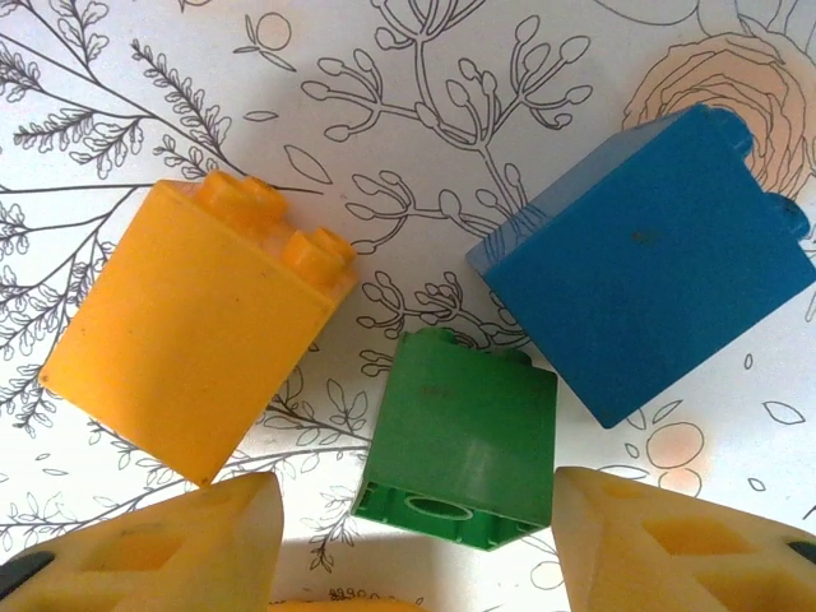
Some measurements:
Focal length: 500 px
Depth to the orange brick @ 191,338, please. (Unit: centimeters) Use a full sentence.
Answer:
The distance from the camera to the orange brick @ 191,338 is 7 cm.
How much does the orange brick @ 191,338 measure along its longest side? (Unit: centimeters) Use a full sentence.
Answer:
A ruler laid along the orange brick @ 191,338 would read about 5 cm.
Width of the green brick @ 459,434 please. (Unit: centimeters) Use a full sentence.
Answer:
From the image, the width of the green brick @ 459,434 is estimated at 3 cm.
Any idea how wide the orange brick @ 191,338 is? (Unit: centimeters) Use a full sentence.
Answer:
The span of the orange brick @ 191,338 from edge to edge is 3 cm.
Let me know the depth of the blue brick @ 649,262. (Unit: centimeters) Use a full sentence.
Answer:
Along the camera's viewing axis, the blue brick @ 649,262 is 7 cm out.
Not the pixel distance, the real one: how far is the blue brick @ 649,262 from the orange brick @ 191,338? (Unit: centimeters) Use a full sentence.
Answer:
Going straight from the blue brick @ 649,262 to the orange brick @ 191,338 covers 7 cm.
